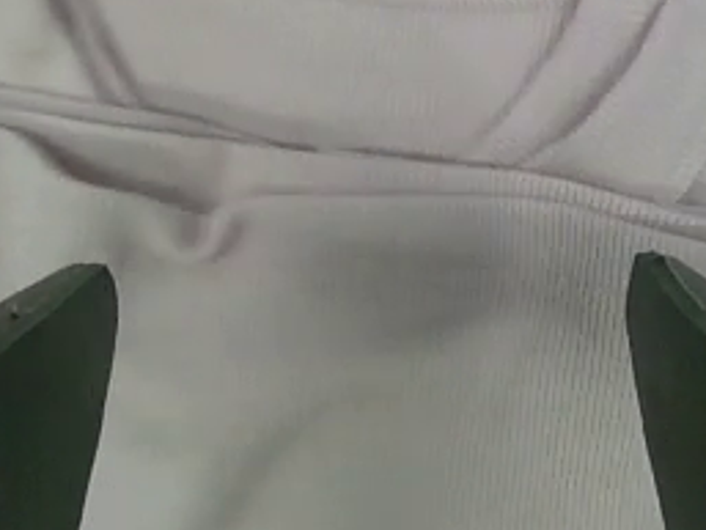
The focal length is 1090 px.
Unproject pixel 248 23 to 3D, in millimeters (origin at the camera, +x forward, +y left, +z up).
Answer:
(215, 21, 48)

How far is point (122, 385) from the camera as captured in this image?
0.234 metres

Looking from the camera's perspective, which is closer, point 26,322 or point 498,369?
point 26,322

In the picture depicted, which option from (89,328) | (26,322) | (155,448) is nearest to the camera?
(26,322)

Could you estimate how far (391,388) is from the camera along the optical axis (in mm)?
226

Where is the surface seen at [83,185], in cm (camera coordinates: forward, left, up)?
(22.6, 5.5, 1.7)

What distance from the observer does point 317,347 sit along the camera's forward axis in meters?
0.226

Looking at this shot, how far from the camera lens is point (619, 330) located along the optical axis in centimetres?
21.6

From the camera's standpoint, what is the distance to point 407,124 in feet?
0.703

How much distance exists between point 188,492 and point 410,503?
47 millimetres

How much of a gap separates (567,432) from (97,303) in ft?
0.368

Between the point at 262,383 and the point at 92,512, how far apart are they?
0.048 metres

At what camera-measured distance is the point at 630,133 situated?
8.20 inches

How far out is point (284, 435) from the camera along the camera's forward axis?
0.756 ft

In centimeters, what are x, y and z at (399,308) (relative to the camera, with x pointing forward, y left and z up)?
(22.2, -1.0, -0.8)

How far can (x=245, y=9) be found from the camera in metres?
0.214

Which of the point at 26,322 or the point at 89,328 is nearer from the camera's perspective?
the point at 26,322

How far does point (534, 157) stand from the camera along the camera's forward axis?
21.2 cm

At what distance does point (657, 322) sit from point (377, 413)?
3.91 inches

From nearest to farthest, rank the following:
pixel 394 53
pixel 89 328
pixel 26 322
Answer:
pixel 26 322 < pixel 89 328 < pixel 394 53

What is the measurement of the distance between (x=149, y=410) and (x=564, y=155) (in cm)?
10.1

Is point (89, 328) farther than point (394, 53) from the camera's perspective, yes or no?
No

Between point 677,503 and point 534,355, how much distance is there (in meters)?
0.093
